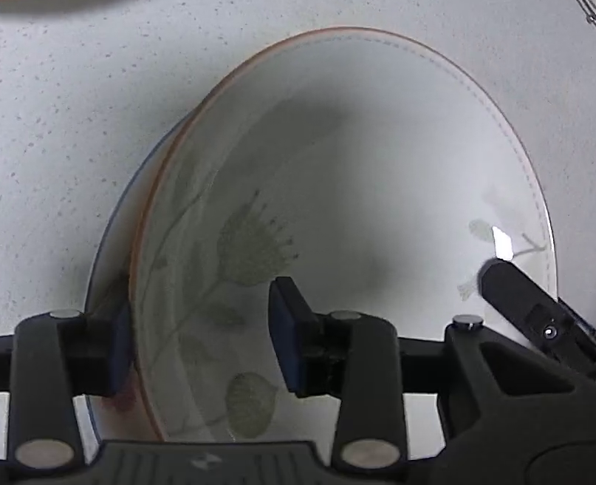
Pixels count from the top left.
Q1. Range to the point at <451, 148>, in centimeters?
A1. 20.3 centimeters

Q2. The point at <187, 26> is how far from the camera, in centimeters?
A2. 20.3 centimeters

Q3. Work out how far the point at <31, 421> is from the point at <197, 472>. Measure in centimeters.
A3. 2.4 centimeters

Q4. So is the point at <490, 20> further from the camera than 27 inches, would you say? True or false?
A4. False

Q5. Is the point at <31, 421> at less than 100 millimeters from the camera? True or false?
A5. True

